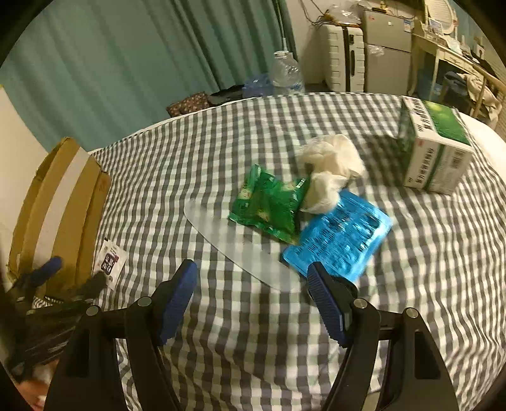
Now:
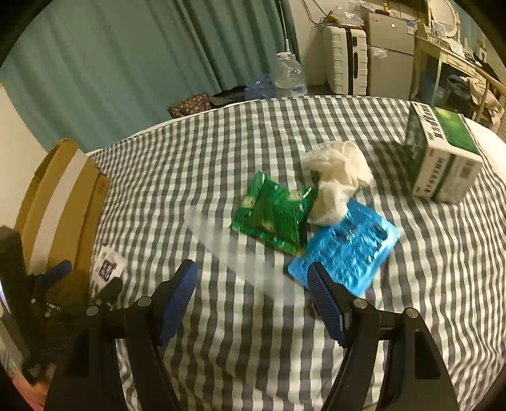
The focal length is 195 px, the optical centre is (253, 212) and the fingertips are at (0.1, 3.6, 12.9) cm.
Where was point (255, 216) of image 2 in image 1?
[251, 206]
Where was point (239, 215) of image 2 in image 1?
[236, 206]
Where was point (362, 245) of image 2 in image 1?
[355, 233]
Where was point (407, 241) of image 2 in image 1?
[399, 229]
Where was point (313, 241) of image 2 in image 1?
[307, 229]
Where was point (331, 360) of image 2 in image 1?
[327, 346]
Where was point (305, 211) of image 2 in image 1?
[299, 200]
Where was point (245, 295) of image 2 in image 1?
[243, 283]
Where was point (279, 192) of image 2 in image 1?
[274, 183]
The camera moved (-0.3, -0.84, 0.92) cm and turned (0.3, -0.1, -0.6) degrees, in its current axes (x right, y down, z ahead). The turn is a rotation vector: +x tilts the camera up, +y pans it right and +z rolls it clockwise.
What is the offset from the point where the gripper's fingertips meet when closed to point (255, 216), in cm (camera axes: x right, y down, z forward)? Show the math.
Same point in image 1: (251, 206)
Lens distortion: small
Corrected for the turn = (251, 206) rotated by (-0.3, 0.1, 0.6) degrees = (251, 207)
Parallax in y = 207 - 216 = -9 px, too small to triangulate
Estimated depth ≈ 18.8 cm
Right of the camera = (x - centre x) * depth / focal length = (255 - 253) * 18.8 / 195 = 0.2 cm
Down from the camera = (y - centre y) * depth / focal length = (216 - 212) * 18.8 / 195 = 0.4 cm
Offset = (right, down, depth) - fingertips = (0.2, 0.4, 18.8) - (0.1, 3.6, 12.9) = (0.1, -3.2, 5.9) cm
Would closing now pinch that exact spot? no
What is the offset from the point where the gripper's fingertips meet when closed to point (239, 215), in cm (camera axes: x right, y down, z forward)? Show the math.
Same point in image 1: (236, 206)
Lens distortion: small
Corrected for the turn = (236, 206) rotated by (-0.3, 0.1, 0.6) degrees = (236, 207)
Parallax in y = 207 - 215 = -8 px, too small to triangulate
Estimated depth ≈ 20.2 cm
Right of the camera = (x - centre x) * depth / focal length = (239 - 253) * 20.2 / 195 = -1.5 cm
Down from the camera = (y - centre y) * depth / focal length = (215 - 212) * 20.2 / 195 = 0.3 cm
Offset = (right, down, depth) - fingertips = (-1.5, 0.3, 20.2) - (0.1, 3.6, 12.9) = (-1.6, -3.3, 7.3) cm
Would closing now pinch that exact spot? no
